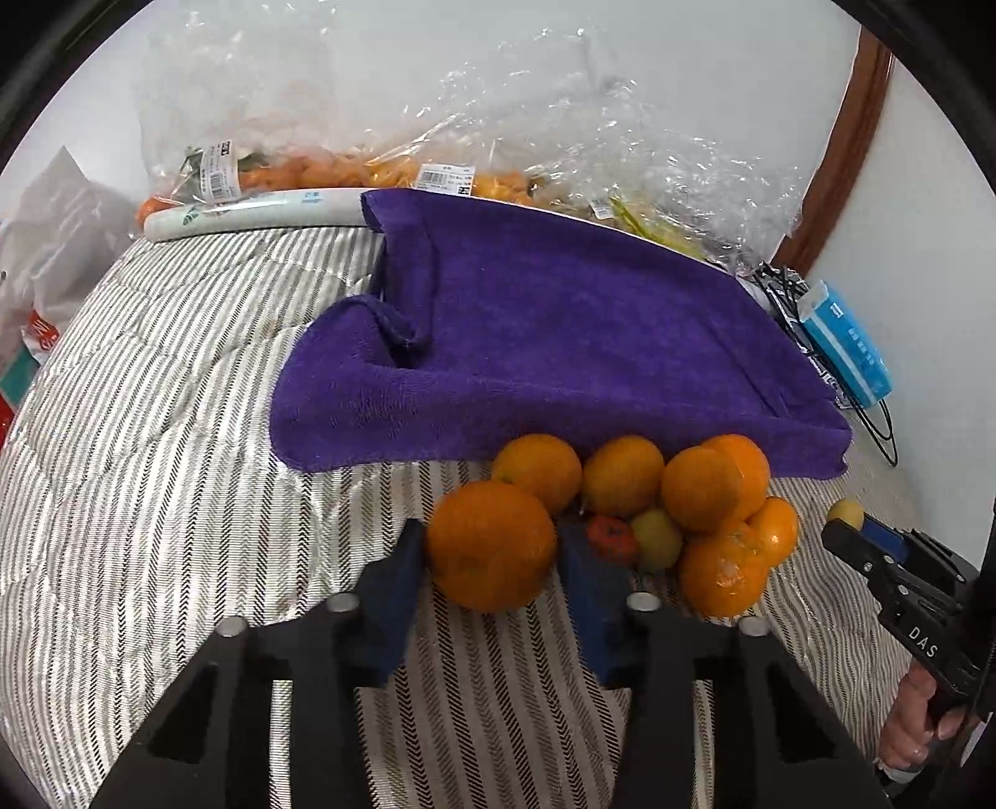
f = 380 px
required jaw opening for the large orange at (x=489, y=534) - 1.5 inches
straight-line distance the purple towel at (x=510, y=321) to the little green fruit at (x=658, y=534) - 5.6 inches
